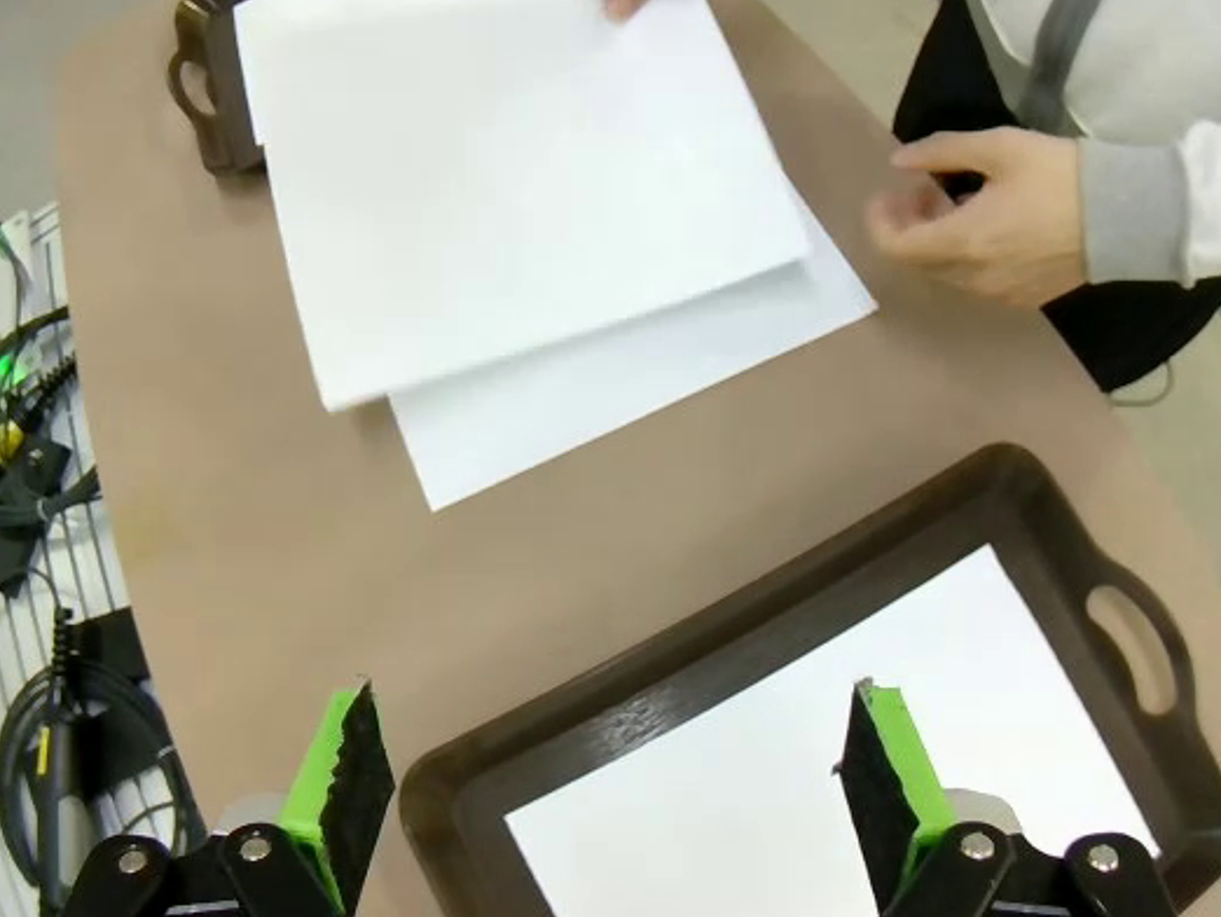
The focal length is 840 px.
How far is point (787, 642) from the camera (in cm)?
42.7
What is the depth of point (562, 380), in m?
0.498
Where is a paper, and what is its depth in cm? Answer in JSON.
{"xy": [476, 429], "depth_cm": 49.2}
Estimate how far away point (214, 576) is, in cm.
47.3
